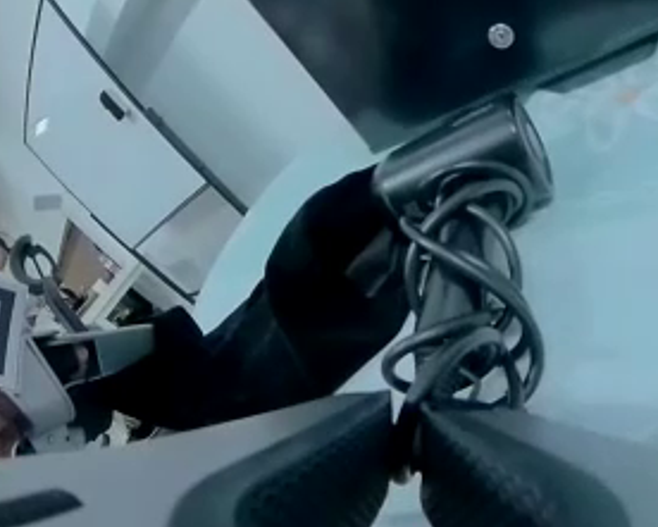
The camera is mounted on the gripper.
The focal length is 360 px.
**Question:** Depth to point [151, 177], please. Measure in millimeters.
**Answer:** Looks like 1379 millimeters.

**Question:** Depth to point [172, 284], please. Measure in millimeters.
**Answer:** Looks like 2257 millimeters.

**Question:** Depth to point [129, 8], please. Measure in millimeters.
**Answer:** Looks like 1023 millimeters.

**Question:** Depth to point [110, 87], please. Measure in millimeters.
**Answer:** Looks like 1071 millimeters.

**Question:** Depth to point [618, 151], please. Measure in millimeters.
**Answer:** Looks like 174 millimeters.

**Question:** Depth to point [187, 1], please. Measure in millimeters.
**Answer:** Looks like 1042 millimeters.

